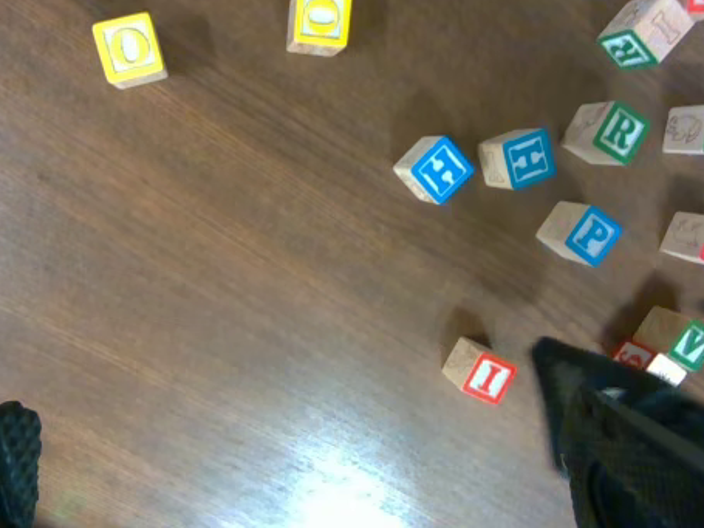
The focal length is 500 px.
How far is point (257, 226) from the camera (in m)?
0.32
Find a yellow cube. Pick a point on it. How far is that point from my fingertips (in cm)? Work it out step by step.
Where the fingertips would meet: pixel (280, 428), depth ~ 9.5 cm
Yellow cube: pixel (127, 45), depth ~ 26.2 cm
Forward = object depth - fingertip depth = 26.2 - 9.5 = 16.7 cm
Right of the fingertips ~ -8.2 cm
Down from the fingertips ~ -14.1 cm
Distance = sqrt(forward**2 + right**2 + down**2) = sqrt(16.7**2 + (-8.2)**2 + (-14.1)**2) = 23.3 cm
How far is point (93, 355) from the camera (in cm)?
32.3
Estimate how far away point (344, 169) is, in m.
0.32
